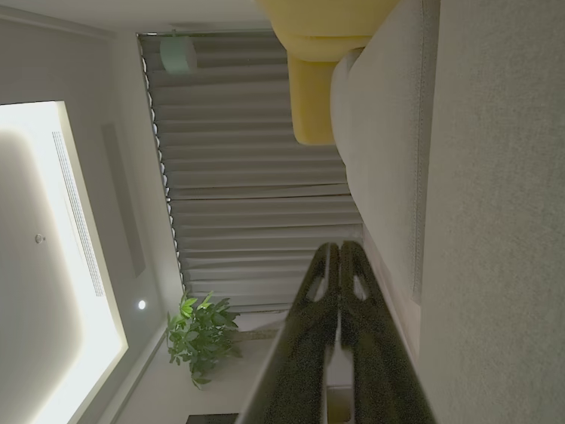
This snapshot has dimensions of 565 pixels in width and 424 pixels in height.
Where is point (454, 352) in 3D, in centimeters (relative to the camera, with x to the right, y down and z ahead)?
(14.4, 11.9, 29.3)

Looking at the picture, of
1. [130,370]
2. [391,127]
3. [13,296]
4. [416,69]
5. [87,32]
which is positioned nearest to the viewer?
[416,69]

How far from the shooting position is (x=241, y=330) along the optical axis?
158.31 inches

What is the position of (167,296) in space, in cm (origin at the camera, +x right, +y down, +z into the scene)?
(-129.3, 95.8, 441.1)

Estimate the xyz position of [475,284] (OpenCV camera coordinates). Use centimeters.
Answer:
(13.6, 5.1, 24.5)

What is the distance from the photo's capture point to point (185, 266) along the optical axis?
4.32 meters

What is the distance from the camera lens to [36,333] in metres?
2.66

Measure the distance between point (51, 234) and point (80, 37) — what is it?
1.59 m

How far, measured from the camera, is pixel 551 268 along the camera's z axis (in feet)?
0.53

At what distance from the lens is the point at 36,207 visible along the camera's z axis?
106.83 inches

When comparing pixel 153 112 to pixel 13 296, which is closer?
pixel 13 296

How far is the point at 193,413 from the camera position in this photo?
10.308 ft

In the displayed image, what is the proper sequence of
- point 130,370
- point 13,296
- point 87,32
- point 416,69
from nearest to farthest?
point 416,69
point 13,296
point 87,32
point 130,370

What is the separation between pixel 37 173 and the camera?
2.72 metres

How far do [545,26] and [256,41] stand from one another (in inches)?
144.86

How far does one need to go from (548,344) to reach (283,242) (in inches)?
155.80

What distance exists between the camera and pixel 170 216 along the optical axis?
413.7 centimetres

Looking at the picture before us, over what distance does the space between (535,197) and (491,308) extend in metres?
0.08

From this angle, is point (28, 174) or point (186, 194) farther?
point (186, 194)

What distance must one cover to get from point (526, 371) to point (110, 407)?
3754mm

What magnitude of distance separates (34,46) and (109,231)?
1567mm

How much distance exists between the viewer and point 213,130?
3.82 m

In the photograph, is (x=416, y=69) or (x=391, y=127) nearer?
(x=416, y=69)
